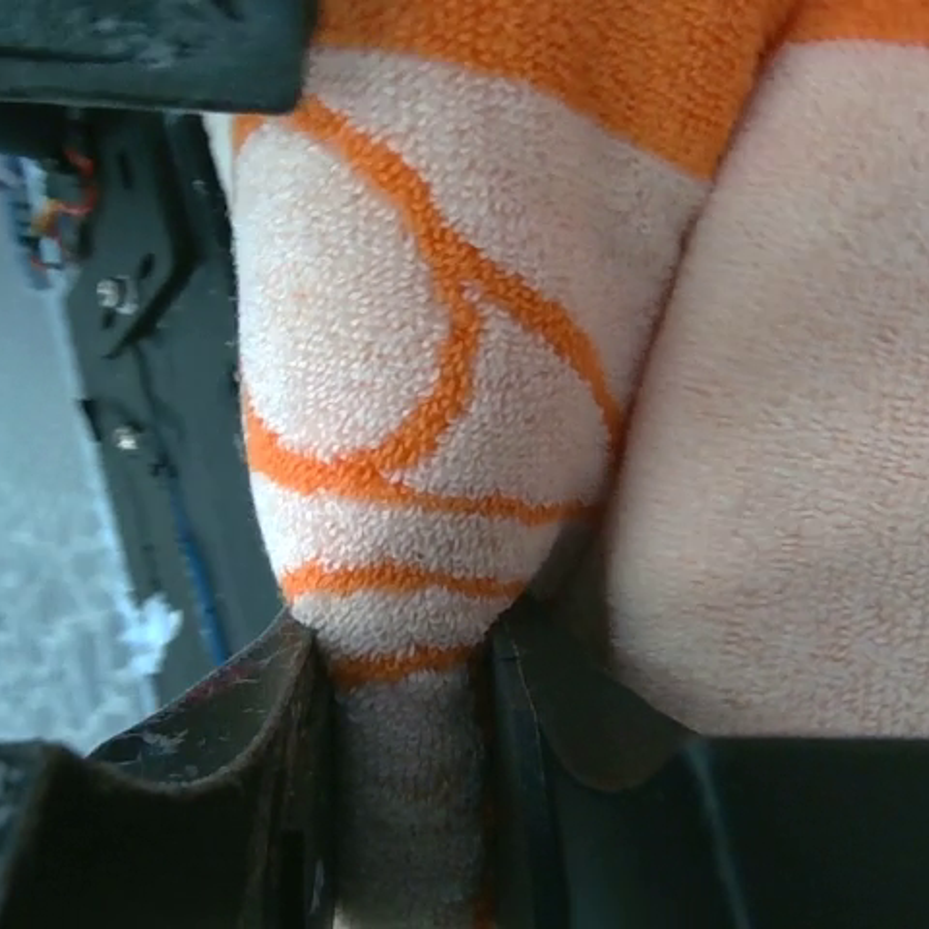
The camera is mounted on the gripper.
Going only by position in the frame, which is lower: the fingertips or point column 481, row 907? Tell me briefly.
Point column 481, row 907 is lower in the frame.
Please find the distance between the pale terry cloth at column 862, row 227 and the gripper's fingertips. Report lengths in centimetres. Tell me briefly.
Approximately 8.8 cm.
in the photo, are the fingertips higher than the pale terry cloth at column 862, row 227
No.
